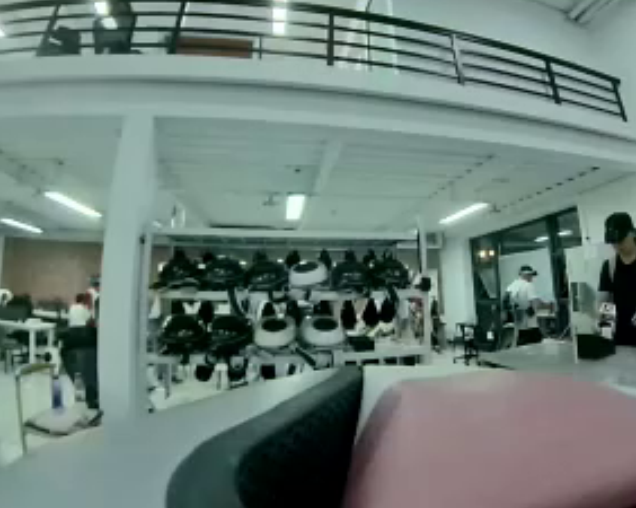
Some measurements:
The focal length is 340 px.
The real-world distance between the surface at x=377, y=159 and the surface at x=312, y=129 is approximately 1.47 m.
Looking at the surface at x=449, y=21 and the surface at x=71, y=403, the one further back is the surface at x=449, y=21.
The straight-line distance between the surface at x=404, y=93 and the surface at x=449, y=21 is 1.65 m.
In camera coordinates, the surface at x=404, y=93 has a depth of 2.36 m.
